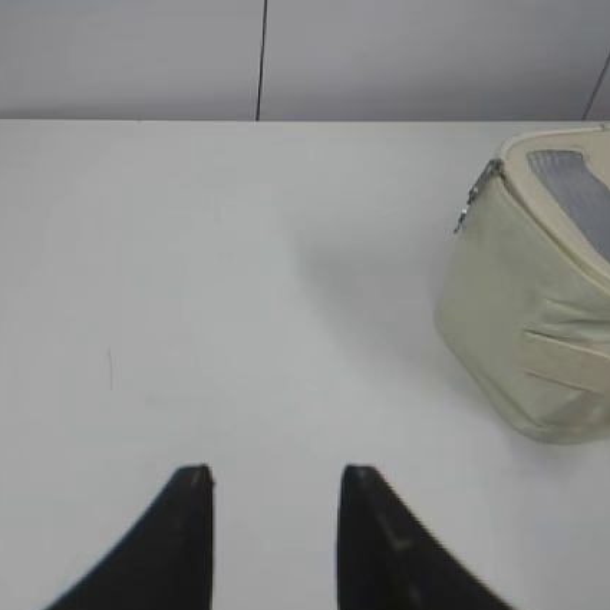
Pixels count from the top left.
Give the horizontal offset in the image from the fingertips to the pulls @ [478, 185]. In centimeters, please. -> 12.8cm right
What distance along the pointing axis separates the jaws from the pulls @ [478, 185] in centimeters? -> approx. 33.2cm
